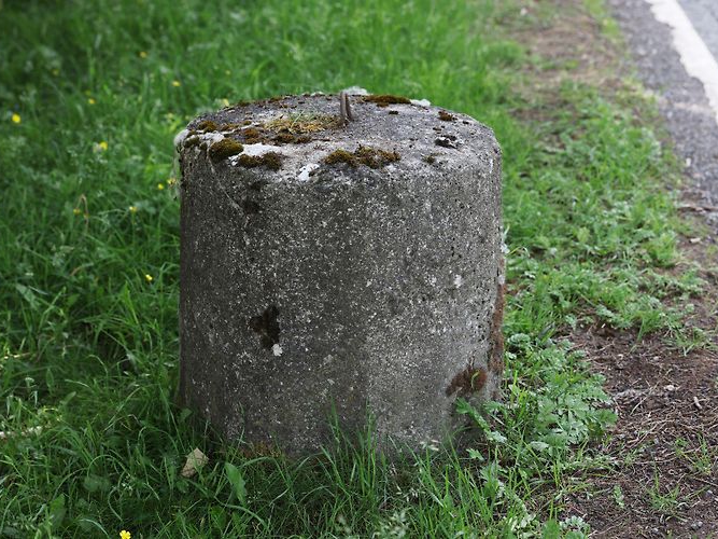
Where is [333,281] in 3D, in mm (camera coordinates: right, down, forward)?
(-73, 35, 2567)

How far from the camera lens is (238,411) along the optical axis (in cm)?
281

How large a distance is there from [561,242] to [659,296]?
0.58m

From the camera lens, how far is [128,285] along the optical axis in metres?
3.94

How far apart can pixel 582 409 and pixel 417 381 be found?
0.67 m

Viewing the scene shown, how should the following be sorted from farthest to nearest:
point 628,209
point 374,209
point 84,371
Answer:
1. point 628,209
2. point 84,371
3. point 374,209

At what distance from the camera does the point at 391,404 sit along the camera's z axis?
8.96 ft

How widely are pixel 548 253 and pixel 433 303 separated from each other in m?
1.61

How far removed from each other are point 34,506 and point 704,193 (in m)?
3.50

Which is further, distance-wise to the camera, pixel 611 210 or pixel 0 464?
pixel 611 210

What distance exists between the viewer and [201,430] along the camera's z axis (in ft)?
9.83

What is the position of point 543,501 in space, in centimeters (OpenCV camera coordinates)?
(57, 72, 279)

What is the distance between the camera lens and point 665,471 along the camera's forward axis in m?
2.92

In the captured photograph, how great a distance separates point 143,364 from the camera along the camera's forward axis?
3483 millimetres

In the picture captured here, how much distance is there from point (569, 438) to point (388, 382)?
71 centimetres

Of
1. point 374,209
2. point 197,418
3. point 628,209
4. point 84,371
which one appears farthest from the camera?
point 628,209

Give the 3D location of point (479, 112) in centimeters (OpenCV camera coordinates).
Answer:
(69, -90, 516)

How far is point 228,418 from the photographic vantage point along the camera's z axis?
2860 millimetres

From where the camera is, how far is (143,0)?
7.01 metres

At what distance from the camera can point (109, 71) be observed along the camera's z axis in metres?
5.88

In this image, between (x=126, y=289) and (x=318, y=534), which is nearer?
(x=318, y=534)

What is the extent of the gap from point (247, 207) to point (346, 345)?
49 cm

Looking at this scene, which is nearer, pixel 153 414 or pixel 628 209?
pixel 153 414
